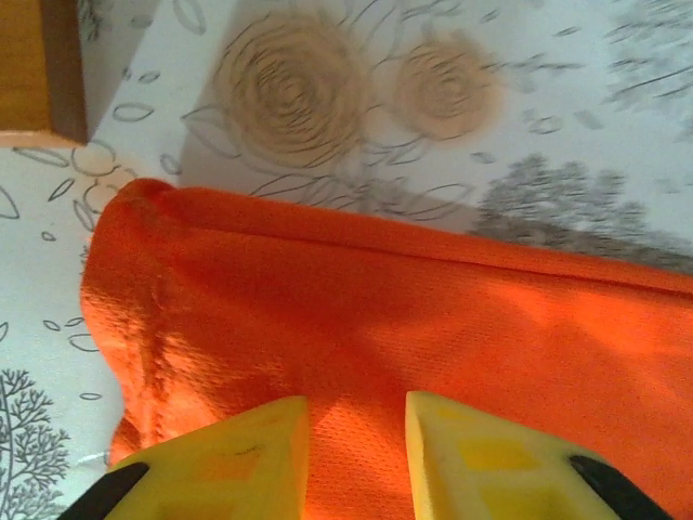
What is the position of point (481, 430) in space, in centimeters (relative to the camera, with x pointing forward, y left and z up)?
(7.2, -2.3, -2.9)

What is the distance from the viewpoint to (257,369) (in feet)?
0.317

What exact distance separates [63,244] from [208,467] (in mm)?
68

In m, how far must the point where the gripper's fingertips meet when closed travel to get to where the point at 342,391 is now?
0.012

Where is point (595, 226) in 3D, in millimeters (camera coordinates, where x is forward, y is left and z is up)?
(132, -77, 11)

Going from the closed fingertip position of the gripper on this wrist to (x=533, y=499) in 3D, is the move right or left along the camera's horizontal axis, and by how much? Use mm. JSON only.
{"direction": "right", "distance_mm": 24}

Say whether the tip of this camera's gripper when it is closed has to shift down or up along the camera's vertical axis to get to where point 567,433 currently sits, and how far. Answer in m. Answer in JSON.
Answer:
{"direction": "down", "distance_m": 0.021}

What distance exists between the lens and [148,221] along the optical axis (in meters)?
0.094

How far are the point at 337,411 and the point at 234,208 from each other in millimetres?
56

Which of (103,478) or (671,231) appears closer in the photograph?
(103,478)

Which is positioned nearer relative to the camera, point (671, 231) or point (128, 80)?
point (128, 80)

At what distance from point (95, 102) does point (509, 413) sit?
14.1cm

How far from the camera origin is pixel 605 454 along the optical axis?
0.455 feet

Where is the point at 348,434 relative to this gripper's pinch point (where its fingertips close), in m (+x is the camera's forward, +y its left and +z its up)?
(0.011, 0.002, -0.009)

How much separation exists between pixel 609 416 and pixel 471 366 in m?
0.057

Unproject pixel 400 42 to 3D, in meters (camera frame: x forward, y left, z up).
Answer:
(0.113, -0.013, 0.059)

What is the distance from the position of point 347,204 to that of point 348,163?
1.1 cm

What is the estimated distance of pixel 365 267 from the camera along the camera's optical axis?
11.2cm

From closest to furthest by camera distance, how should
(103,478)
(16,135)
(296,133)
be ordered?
(103,478)
(16,135)
(296,133)

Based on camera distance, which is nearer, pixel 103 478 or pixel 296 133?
pixel 103 478

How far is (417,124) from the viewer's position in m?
0.117

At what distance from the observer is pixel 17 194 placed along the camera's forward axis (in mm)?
98

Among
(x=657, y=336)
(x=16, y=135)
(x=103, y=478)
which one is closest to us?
(x=103, y=478)

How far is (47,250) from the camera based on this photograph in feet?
0.330

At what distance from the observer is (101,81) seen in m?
0.099

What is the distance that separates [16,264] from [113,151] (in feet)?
0.116

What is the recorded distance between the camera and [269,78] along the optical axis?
10.7 cm
